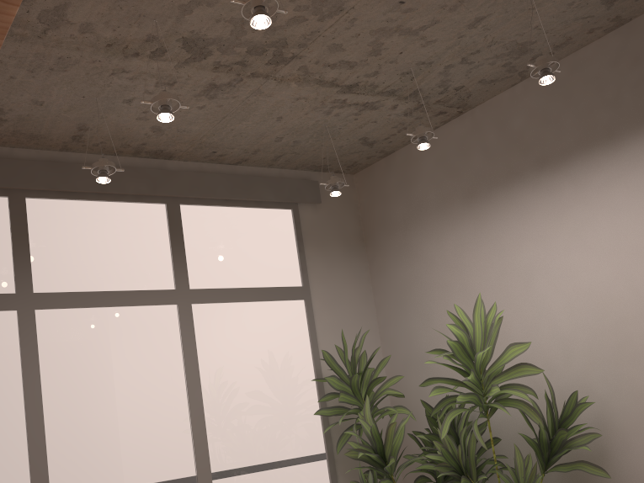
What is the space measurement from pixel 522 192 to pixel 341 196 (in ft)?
5.31

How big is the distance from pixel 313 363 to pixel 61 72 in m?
2.67

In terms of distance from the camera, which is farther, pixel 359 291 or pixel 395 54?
pixel 359 291

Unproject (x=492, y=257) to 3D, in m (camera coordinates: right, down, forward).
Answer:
(1.10, 0.10, 4.86)

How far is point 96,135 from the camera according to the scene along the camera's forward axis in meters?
4.50

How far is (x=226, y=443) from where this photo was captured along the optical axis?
15.6 ft

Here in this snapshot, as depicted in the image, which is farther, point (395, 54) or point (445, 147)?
point (445, 147)

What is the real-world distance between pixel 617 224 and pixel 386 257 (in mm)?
1902

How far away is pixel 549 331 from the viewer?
4499mm

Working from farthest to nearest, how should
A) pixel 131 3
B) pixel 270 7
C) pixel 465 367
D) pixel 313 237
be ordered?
pixel 313 237
pixel 465 367
pixel 270 7
pixel 131 3

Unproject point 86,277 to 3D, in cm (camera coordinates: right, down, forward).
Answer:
(-145, 22, 451)

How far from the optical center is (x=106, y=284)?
4.57 m

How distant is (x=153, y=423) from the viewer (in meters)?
4.50

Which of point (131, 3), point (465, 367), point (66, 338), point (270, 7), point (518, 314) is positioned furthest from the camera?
point (518, 314)

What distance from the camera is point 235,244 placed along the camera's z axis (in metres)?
5.20

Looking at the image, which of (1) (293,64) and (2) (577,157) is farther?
(2) (577,157)

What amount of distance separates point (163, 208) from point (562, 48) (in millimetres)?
2624

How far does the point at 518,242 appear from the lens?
15.4 ft

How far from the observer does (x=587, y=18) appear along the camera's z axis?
13.3 ft

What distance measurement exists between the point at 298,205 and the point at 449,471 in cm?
239

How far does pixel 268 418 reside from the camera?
4980 mm

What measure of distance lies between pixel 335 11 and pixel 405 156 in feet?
6.95

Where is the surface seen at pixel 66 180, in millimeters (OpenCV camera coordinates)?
(-1580, -378, 4563)
